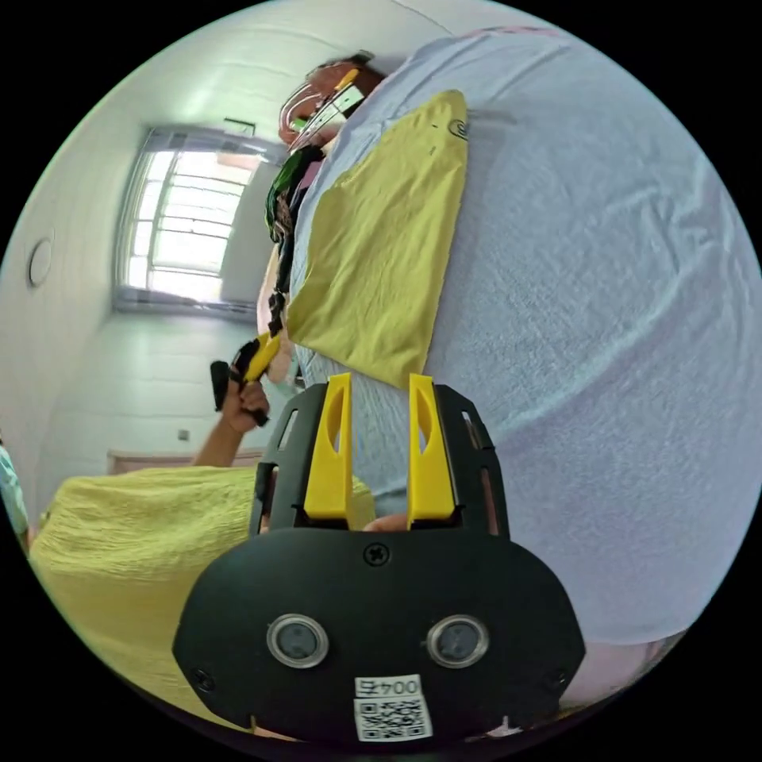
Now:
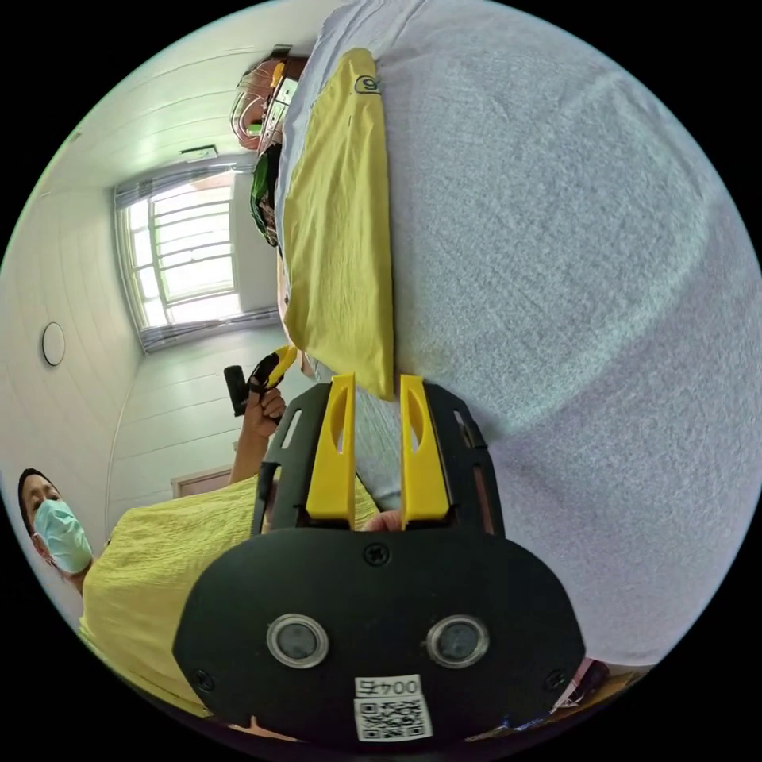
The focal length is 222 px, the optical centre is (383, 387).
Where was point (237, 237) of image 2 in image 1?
[239, 224]
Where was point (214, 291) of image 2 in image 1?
[200, 270]
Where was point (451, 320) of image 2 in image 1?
[495, 327]
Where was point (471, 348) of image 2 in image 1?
[511, 349]
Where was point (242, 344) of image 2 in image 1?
[212, 332]
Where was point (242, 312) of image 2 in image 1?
[220, 300]
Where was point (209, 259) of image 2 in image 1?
[206, 236]
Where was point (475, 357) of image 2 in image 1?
[513, 356]
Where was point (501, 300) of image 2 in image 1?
[541, 317]
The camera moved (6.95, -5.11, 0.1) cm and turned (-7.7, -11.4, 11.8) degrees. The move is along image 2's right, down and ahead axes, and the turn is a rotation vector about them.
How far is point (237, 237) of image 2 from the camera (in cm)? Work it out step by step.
Match in image 1: (239, 224)
Lens distortion: too large to triangulate
Estimated depth ≈ 261.2 cm
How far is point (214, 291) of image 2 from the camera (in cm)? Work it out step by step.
Match in image 1: (200, 270)
Lens distortion: too large to triangulate
Estimated depth ≈ 302.6 cm
